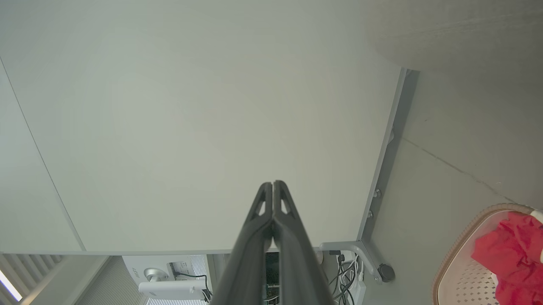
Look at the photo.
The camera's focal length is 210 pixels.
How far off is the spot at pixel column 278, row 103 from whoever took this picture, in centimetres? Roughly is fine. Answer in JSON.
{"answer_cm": 65}
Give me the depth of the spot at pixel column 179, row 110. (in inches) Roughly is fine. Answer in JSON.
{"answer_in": 25}
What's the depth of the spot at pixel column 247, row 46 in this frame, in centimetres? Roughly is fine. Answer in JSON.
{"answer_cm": 58}
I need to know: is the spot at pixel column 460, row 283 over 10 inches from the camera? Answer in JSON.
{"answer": true}
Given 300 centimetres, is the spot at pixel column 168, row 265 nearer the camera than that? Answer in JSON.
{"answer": true}
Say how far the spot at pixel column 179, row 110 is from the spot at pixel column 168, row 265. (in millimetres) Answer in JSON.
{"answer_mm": 981}
